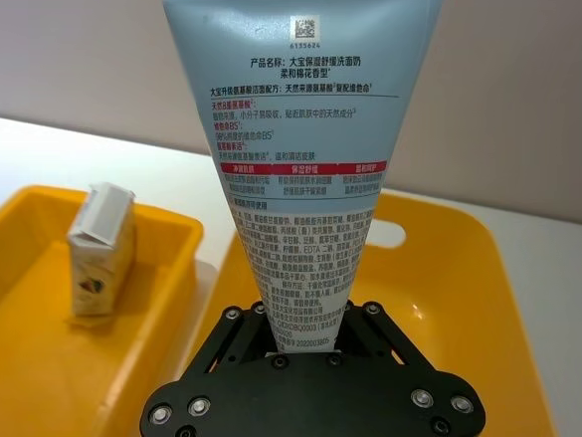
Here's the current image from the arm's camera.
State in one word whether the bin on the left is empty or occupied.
occupied

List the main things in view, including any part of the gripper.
tube, small carton, two orange bins, black gripper

As seen in the photo, which lies farther from the camera: the surface at (x=136, y=302) or the surface at (x=298, y=199)?
The surface at (x=136, y=302).

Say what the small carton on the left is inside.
an orange bin

What's the z-distance of the tube seen at (x=302, y=144) from the camera?
3.6 inches.

